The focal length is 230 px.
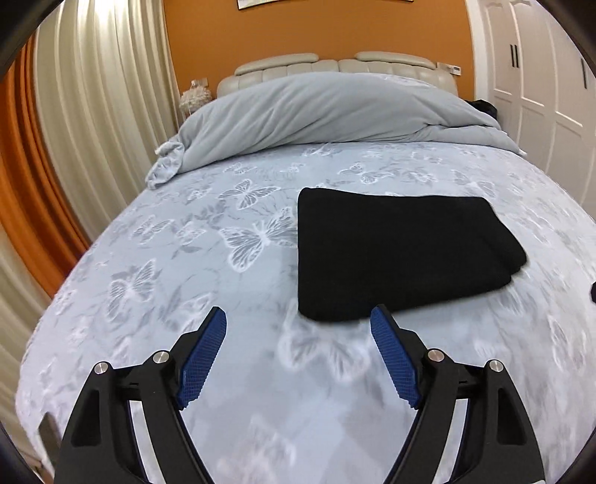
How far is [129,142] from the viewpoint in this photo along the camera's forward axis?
3.813 ft

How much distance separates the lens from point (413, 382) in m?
0.064

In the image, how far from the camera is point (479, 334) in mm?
194

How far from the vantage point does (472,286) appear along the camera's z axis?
8.49 inches

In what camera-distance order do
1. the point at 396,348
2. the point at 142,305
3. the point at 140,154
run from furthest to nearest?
the point at 140,154
the point at 142,305
the point at 396,348

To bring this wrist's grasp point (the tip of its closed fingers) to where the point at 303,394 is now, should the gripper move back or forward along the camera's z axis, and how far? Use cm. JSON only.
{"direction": "forward", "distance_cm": 6.1}

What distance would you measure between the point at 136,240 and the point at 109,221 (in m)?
1.030

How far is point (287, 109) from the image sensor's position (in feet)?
2.156

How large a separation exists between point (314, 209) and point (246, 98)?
603mm

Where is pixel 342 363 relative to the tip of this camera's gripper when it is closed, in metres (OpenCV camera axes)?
(0.045, 0.081, 0.080)

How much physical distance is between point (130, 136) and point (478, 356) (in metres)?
1.937

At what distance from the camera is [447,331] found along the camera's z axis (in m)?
0.210

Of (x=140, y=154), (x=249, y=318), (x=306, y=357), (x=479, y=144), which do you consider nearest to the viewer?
(x=306, y=357)

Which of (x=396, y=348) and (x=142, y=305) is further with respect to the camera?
(x=142, y=305)

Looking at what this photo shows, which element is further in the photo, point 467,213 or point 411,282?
point 467,213

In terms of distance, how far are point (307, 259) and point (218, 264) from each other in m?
0.157

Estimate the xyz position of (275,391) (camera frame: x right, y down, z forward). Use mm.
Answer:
(-23, 139, 195)

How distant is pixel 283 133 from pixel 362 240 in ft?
1.940

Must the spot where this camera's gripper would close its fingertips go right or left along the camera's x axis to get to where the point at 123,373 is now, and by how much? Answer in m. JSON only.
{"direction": "left", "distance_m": 0.069}

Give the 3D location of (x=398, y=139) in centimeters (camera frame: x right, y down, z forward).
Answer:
(36.7, -40.5, 72.5)

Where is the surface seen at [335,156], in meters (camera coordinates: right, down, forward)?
(0.112, -0.286, 0.660)

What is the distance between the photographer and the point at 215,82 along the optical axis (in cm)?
153.5

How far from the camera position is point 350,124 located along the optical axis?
69.0cm

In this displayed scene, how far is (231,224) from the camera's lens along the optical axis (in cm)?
43.2

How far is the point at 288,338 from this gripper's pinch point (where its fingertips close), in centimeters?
12.8

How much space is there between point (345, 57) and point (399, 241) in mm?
1763

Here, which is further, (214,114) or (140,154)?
(140,154)
